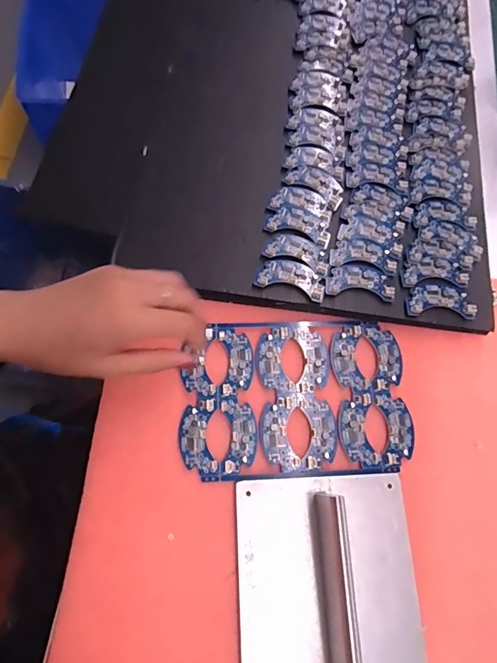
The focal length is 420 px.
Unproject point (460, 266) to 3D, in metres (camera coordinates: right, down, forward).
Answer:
(0.207, -0.064, 0.409)

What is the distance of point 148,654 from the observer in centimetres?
30.2

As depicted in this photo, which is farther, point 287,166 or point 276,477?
point 287,166

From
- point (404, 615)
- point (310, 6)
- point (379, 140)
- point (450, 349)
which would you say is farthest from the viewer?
point (310, 6)

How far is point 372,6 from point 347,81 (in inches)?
5.48

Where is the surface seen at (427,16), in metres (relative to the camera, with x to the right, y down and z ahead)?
(0.229, -0.403, 0.535)

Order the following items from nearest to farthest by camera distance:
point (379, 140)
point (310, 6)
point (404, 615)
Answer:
point (404, 615), point (379, 140), point (310, 6)

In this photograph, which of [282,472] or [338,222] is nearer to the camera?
[282,472]

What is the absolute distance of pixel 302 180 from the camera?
0.434 meters

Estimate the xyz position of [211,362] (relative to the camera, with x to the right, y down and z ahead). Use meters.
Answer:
(-0.033, 0.029, 0.380)

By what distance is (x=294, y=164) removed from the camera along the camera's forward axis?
439 millimetres

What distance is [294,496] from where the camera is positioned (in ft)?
1.132

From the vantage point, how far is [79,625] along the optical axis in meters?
0.308

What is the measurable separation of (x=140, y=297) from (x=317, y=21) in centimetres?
46.5

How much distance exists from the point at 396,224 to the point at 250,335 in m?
0.185

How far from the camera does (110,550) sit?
1.084 feet

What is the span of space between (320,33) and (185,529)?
0.570 metres

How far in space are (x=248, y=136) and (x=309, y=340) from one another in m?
0.344

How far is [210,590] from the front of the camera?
32.1 cm

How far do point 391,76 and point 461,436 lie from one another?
414mm

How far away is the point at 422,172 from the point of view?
17.71 inches

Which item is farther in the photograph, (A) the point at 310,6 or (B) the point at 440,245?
(A) the point at 310,6

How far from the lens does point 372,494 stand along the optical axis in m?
0.353
